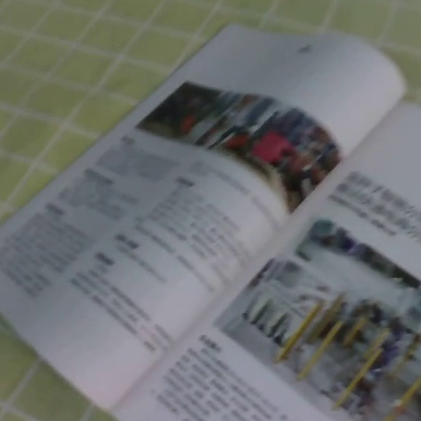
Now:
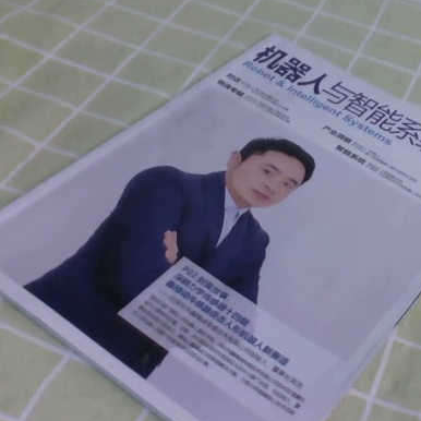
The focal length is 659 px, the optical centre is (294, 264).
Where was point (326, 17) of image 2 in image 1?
out of view
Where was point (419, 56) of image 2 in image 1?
out of view
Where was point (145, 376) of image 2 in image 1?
out of view
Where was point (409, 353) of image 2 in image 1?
out of view
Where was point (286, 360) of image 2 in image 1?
out of view
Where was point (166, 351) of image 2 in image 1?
out of view
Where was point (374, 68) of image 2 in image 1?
out of view
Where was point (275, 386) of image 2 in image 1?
out of view
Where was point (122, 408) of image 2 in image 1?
out of view
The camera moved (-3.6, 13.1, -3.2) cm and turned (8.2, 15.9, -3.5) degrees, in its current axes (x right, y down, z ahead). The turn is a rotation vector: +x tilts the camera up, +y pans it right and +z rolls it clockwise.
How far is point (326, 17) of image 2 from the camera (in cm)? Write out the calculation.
Match in image 1: out of view, so can't triangulate
Depth by eye ≈ 54.7 cm
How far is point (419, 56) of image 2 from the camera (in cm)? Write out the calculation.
Match in image 1: out of view, so can't triangulate
Depth by eye ≈ 52.8 cm
